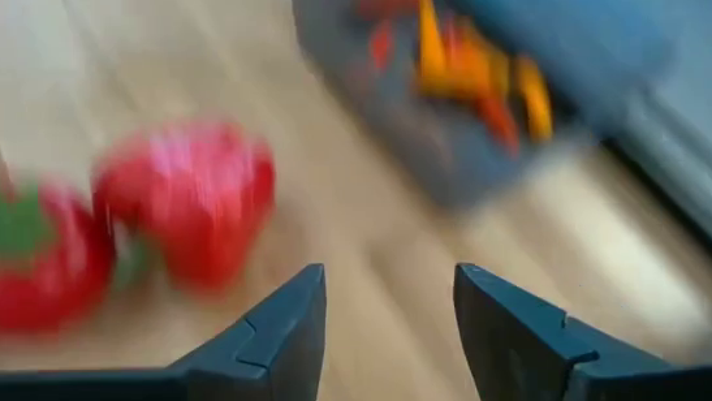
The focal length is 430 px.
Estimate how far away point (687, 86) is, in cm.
32.6
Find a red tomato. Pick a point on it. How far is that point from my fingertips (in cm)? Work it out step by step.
Where the fingertips would meet: at (399, 283), depth ~ 10.9 cm
Red tomato: at (21, 241), depth ~ 15.0 cm
Ahead = object depth - fingertip depth = 15.0 - 10.9 = 4.1 cm
Right of the fingertips ~ -13.1 cm
Down from the fingertips ~ -0.8 cm
Total distance = sqrt(ahead**2 + right**2 + down**2) = sqrt(4.1**2 + (-13.1)**2 + (-0.8)**2) = 13.7 cm
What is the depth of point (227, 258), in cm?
17.7
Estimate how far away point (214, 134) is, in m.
0.199
